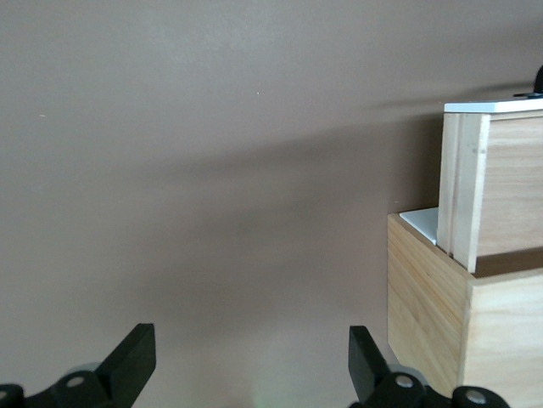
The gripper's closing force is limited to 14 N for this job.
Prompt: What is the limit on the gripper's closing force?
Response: The closing force is limited to 14 N.

Prompt: In this picture, how far from the camera is the box at [440, 314] in centimeters?
Response: 39.5

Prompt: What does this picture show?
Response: Two black gripper fingers reach in from the bottom in front of a plain greyish wall, with pale wooden box-like pieces stacked on the right.

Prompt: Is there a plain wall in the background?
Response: Yes, there is.

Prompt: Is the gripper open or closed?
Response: It is open.

Prompt: Distance of the box at [440, 314] relative to pixel [275, 326] in centimeters?
Response: 28.3

